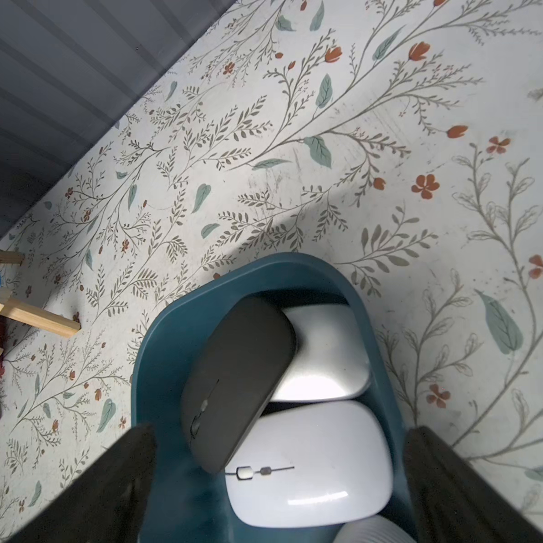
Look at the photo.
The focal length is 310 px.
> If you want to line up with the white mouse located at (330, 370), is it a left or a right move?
Right
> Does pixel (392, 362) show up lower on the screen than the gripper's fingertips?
No
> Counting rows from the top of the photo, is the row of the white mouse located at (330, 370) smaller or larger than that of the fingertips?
Smaller
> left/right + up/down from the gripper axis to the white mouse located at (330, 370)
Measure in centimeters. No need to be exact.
Right by 3 centimeters, down by 5 centimeters
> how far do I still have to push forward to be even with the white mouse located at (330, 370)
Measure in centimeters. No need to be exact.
~8 centimeters
